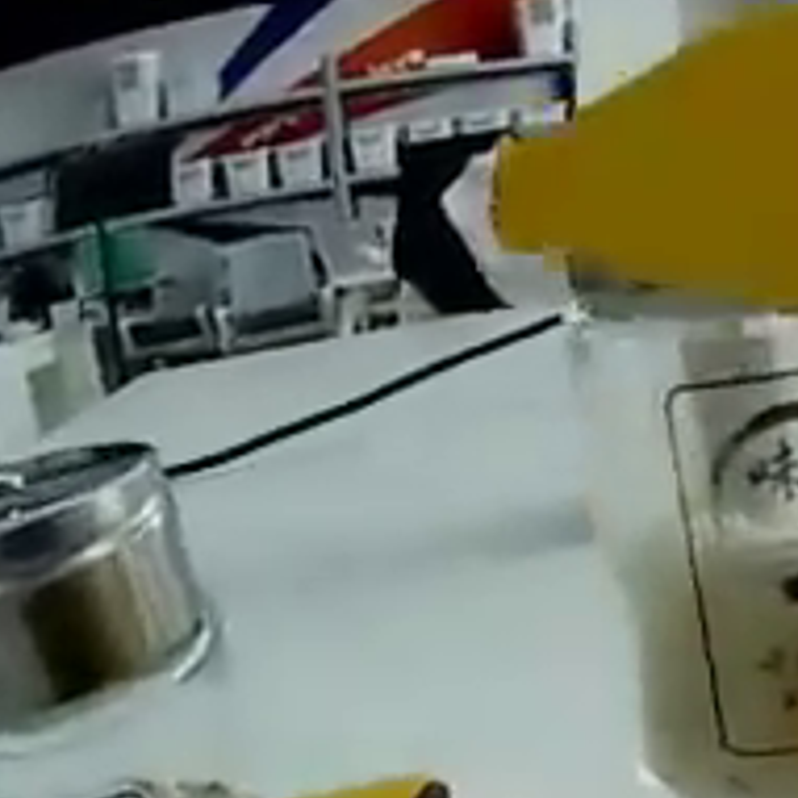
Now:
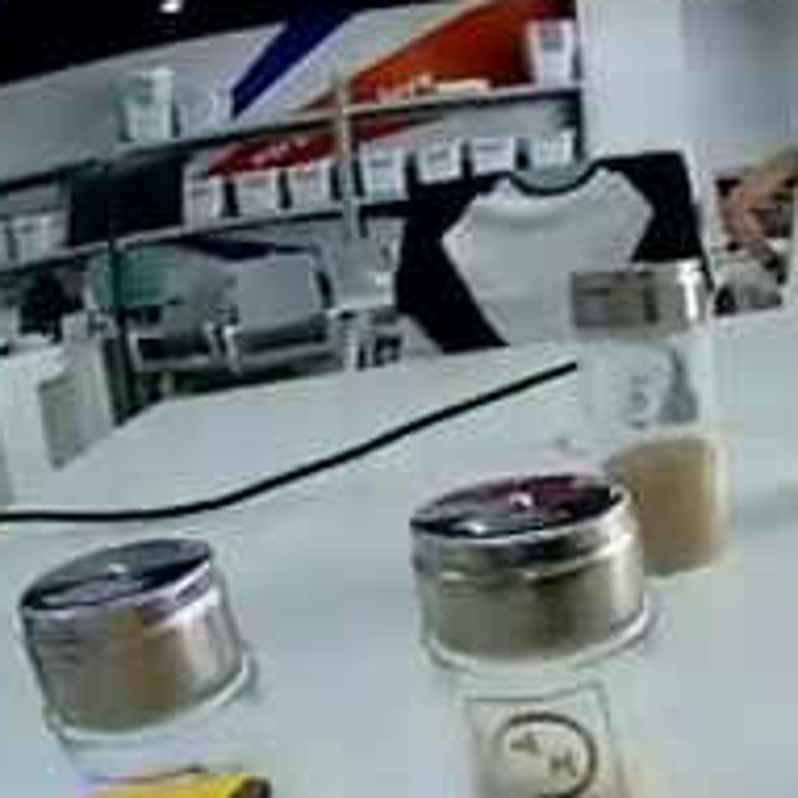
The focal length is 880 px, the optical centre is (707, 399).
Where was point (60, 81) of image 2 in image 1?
[46, 67]
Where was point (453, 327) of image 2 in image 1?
[451, 289]
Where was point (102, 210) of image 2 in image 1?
[90, 196]
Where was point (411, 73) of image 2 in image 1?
[401, 49]
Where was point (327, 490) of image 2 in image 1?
[313, 451]
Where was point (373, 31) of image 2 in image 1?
[362, 8]
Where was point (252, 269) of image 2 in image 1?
[244, 250]
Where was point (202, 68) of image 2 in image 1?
[190, 50]
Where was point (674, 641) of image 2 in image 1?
hidden
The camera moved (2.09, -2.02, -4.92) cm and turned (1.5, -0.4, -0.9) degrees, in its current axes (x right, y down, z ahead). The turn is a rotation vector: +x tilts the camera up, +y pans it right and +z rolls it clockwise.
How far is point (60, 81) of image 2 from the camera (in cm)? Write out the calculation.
In image 1: (46, 67)
Lens distortion: too large to triangulate
Estimated depth: about 399.8 cm
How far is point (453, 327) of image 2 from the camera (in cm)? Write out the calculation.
In image 1: (451, 289)
Lens distortion: too large to triangulate
Estimated depth: about 124.6 cm
